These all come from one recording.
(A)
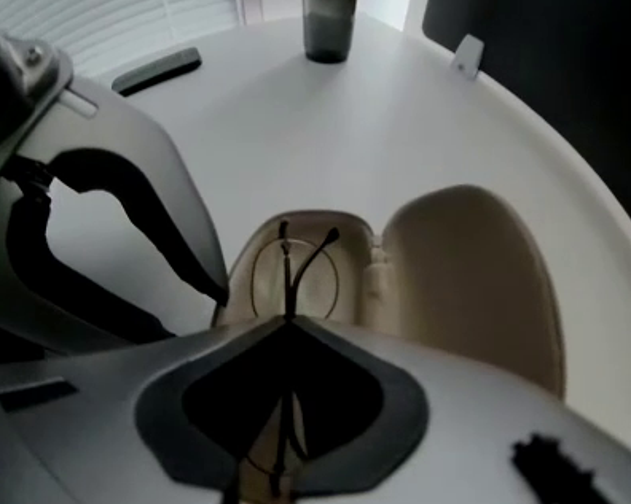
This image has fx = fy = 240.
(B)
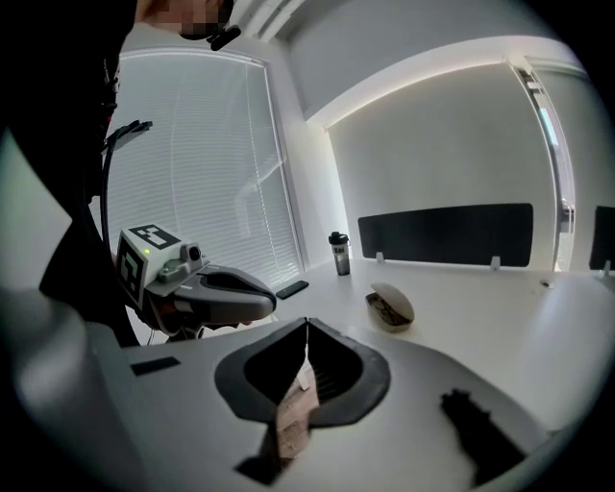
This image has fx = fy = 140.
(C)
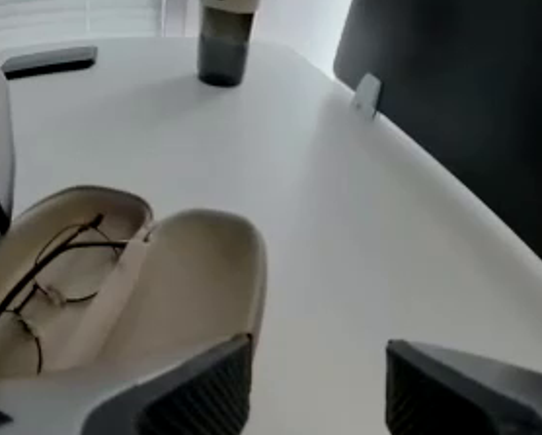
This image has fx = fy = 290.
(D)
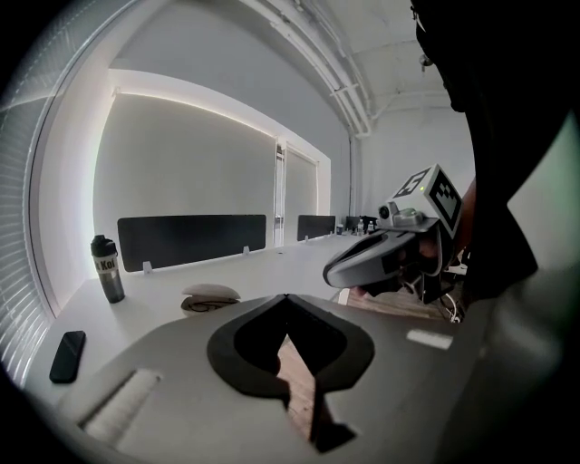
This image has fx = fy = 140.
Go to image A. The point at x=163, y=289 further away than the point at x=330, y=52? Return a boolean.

false

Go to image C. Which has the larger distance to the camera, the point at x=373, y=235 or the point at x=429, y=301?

point at x=373, y=235

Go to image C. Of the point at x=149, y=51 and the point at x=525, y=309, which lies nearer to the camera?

point at x=525, y=309

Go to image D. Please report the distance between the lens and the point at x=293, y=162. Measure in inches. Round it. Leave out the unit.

59

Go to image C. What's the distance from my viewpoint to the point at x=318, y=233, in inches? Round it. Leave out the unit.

9

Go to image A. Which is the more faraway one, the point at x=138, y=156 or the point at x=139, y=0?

point at x=139, y=0

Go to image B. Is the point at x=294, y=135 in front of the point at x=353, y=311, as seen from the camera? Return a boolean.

false

